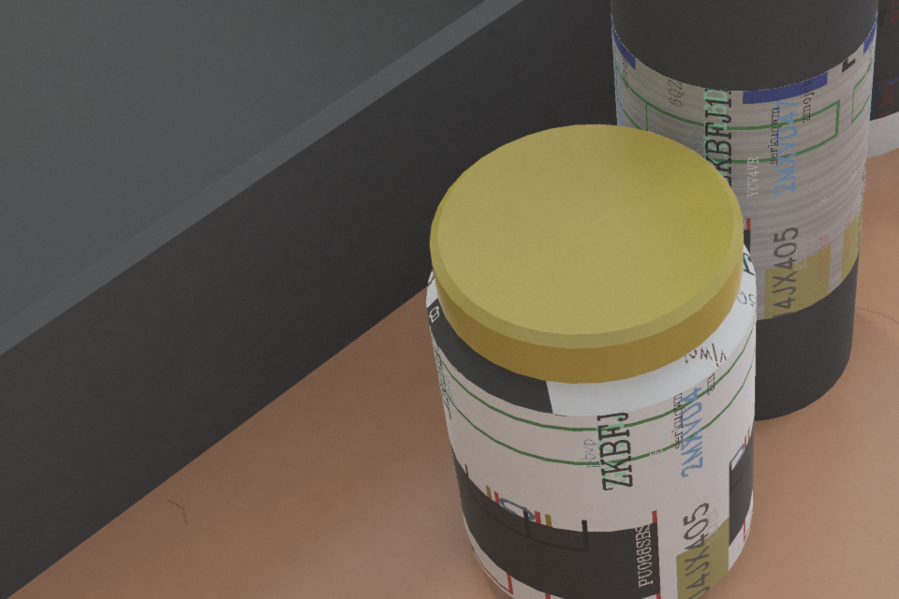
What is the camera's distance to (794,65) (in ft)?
1.296

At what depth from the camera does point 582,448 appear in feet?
1.275

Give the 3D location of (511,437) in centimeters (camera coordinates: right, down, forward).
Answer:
(1.3, 3.0, 39.4)

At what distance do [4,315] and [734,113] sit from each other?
23.7cm

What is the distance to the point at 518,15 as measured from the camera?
49.5 centimetres

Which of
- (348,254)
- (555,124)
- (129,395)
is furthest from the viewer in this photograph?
(555,124)

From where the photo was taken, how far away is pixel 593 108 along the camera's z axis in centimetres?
54.1

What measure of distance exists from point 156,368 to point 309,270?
1.97 inches

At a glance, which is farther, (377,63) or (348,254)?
(377,63)

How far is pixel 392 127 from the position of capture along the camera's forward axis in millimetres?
482

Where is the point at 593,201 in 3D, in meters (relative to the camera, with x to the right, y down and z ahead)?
(0.031, -0.021, 0.394)

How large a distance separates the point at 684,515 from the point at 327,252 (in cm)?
13.0

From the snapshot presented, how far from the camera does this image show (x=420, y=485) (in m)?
0.481

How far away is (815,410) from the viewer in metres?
0.483

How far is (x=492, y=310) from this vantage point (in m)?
0.376

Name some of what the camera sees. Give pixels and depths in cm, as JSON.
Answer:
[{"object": "jar", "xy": [596, 364], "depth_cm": 37.3}]

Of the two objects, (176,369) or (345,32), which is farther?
(345,32)

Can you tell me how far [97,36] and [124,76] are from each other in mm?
25
